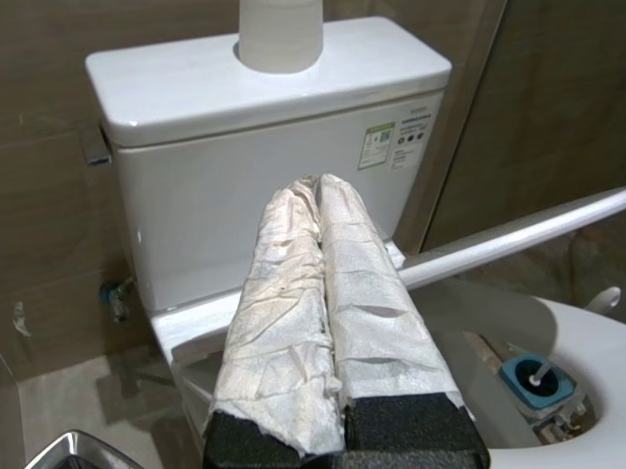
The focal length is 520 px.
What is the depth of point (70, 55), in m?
0.676
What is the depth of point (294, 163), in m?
0.623
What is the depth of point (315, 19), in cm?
57.1
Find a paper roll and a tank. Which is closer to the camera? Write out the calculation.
Paper roll: at (281, 14), depth ~ 54.4 cm
Tank: at (230, 186), depth ~ 60.7 cm
Comparison: 54.4 < 60.7
Closer: paper roll
